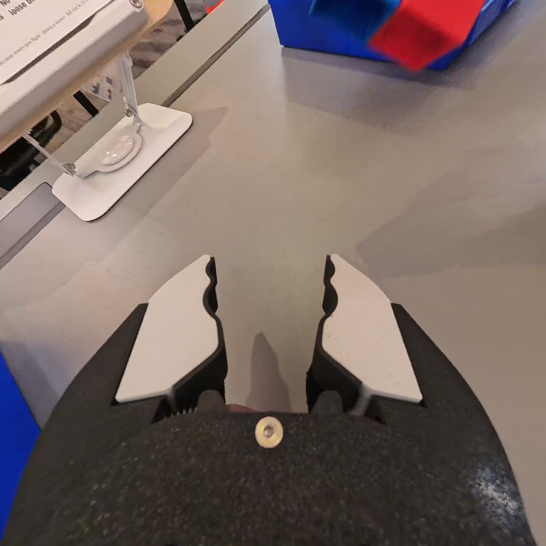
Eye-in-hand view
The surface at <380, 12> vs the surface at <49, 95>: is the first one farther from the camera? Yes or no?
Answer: no
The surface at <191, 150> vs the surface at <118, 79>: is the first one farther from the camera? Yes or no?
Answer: no
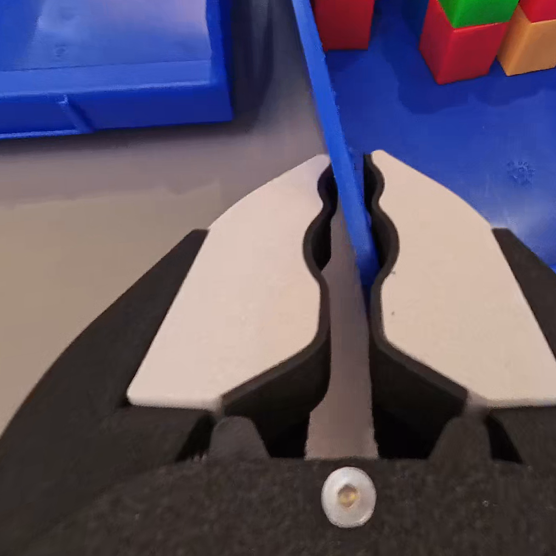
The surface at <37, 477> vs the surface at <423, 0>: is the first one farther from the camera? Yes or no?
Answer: no
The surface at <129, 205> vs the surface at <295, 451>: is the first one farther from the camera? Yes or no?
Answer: yes
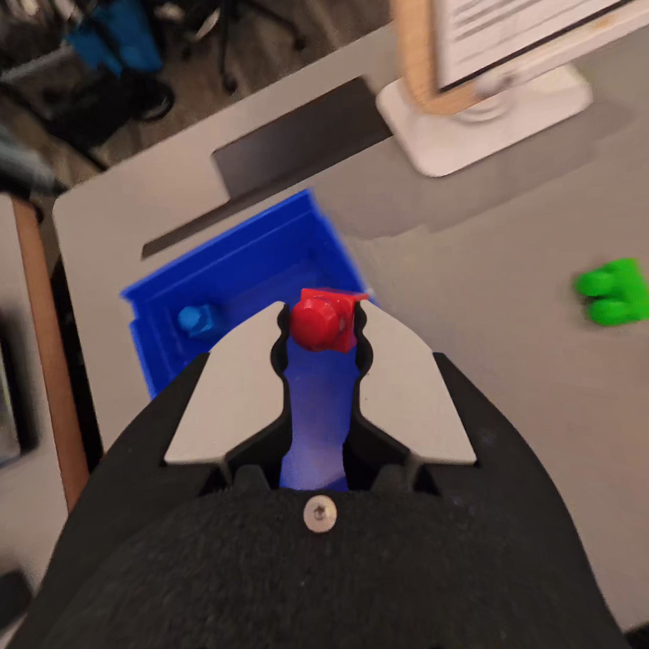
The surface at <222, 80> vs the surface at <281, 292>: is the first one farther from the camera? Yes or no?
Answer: yes
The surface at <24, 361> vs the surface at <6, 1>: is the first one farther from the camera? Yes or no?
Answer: no
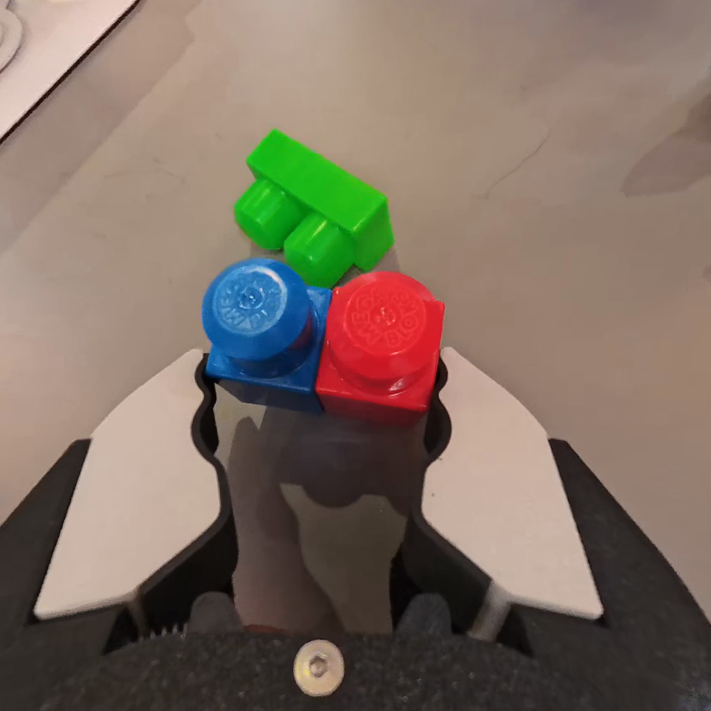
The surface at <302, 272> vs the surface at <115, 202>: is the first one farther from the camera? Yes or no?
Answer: no
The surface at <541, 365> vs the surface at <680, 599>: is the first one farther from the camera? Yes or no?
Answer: yes
